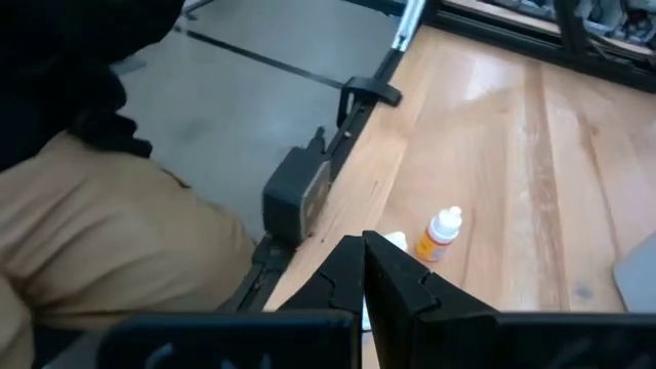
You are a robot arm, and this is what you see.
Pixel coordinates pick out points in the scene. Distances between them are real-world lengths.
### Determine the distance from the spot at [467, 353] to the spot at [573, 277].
Estimated: 257 mm.

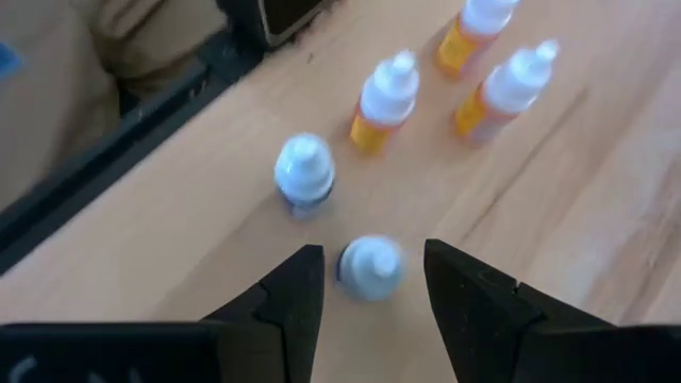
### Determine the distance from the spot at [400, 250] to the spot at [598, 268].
Estimated: 81 mm.

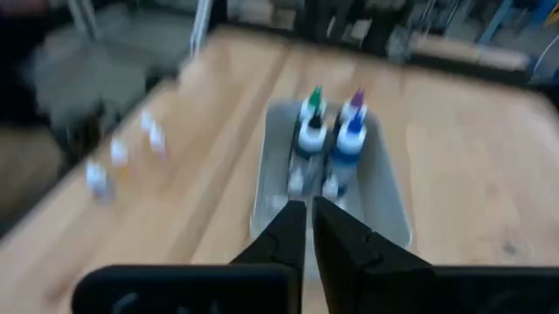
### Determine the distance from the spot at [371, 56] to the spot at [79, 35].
Estimated: 2484 mm.

